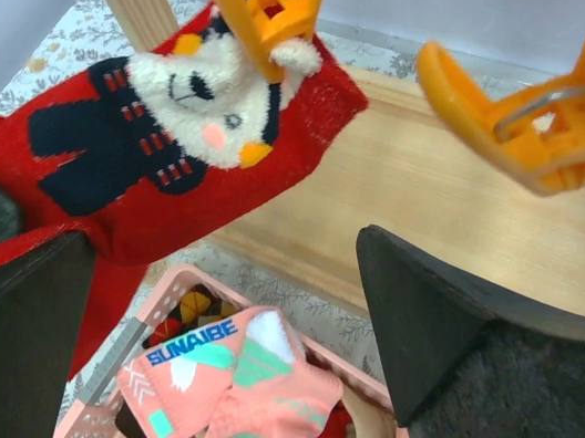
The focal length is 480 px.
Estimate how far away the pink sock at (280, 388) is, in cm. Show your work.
Physical size ≈ 8.5 cm
Endpoints: (235, 371), (331, 408)
Apparent size = √((331 - 235)² + (408 - 371)²) = 103 px
Depth = focal length × physical size / apparent size = 480 × 8.5 / 103 = 39.6 cm
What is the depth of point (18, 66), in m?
0.78
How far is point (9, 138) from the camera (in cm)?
14.1
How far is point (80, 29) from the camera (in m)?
0.74
